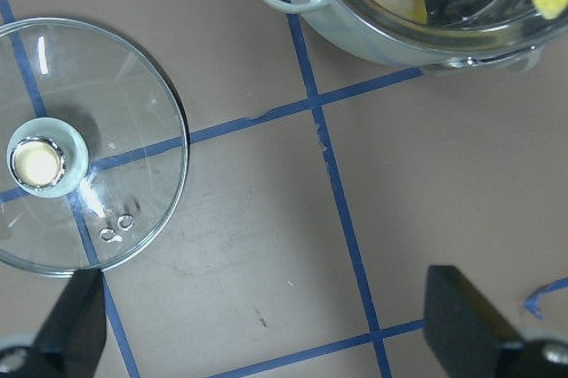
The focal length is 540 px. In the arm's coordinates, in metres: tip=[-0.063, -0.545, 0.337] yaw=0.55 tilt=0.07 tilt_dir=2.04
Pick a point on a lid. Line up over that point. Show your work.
Lid: at (57, 135)
Spot straight below the gripper: (244, 143)
Gap right in the image: about -0.156 m
Gap up in the image: about 0.016 m
Image right, in the arm's axes = (cos(yaw), sin(yaw)) = (cos(0.55), sin(0.55)) = (0.853, 0.523)
Image up, in the arm's axes = (-sin(yaw), cos(yaw)) = (-0.523, 0.853)
Move = gap right * image right + gap up * image up = -0.156 * (0.853, 0.523) + 0.016 * (-0.523, 0.853) = (-0.141, -0.068) m
Target = tip + move = (-0.063, -0.545) + (-0.141, -0.068) = (-0.204, -0.613) m
Distance to move = sqrt((-0.141)^2 + (-0.068)^2) = 0.157 m
Lined up before the move (within 0.02 m)? 0.157 >= 0.02, so no
